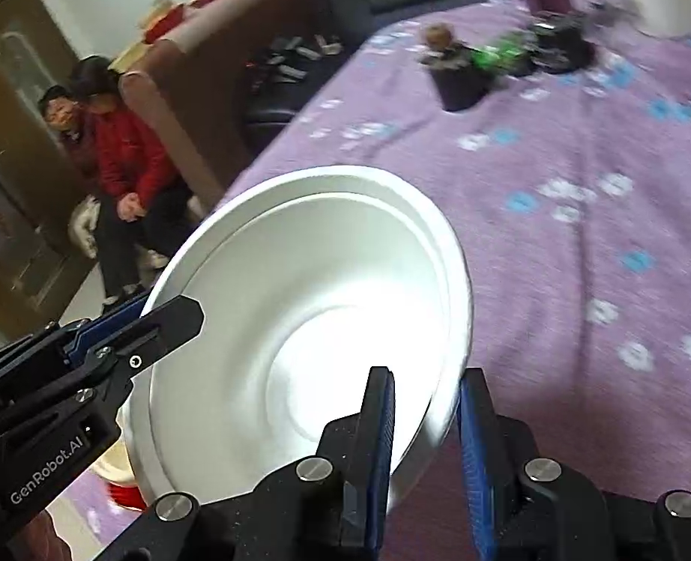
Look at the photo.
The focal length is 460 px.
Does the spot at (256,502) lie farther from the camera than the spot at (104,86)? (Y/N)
N.
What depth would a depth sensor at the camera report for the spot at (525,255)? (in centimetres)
Roughly 30.5 cm.
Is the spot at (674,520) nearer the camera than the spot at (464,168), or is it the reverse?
The spot at (674,520).
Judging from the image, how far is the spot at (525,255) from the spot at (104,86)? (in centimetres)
Roughly 161.7 cm.
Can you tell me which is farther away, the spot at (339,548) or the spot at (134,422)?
The spot at (134,422).
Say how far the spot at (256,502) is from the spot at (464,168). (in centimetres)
Roughly 37.3 cm.
